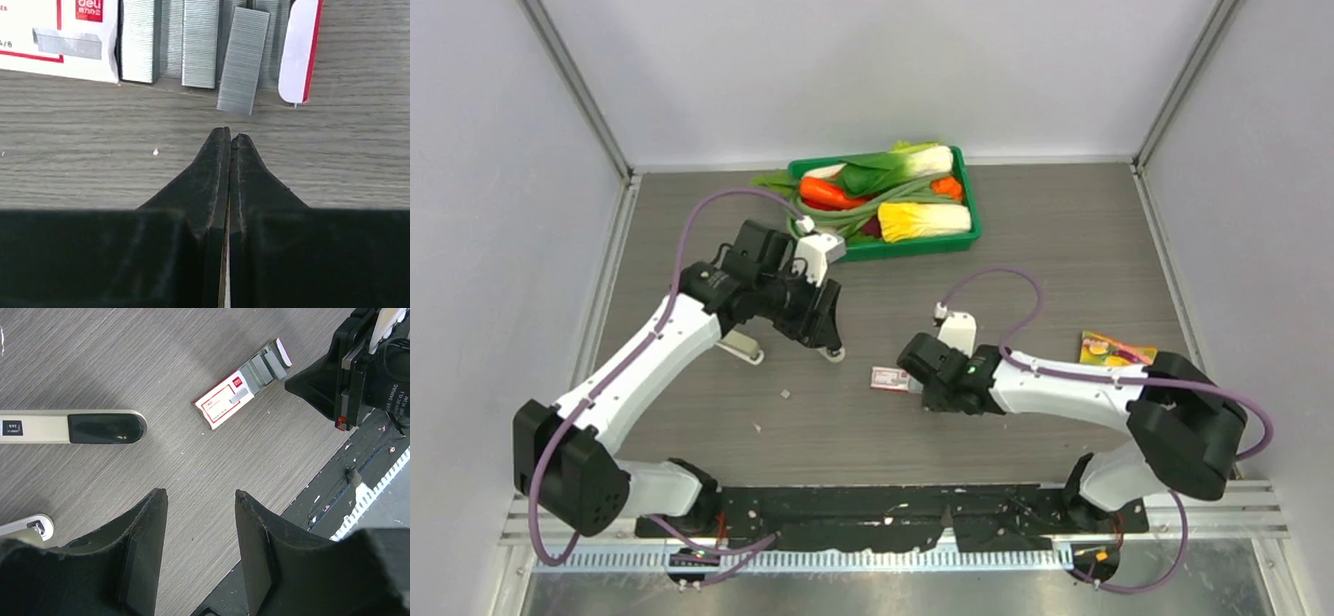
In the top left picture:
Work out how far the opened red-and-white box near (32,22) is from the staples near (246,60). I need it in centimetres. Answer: 8 cm or so.
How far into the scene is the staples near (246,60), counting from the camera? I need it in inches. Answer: The camera is 6 in from the staples near (246,60).
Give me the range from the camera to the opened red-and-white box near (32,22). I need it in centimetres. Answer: That's 15 cm.
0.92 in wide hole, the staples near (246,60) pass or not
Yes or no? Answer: yes
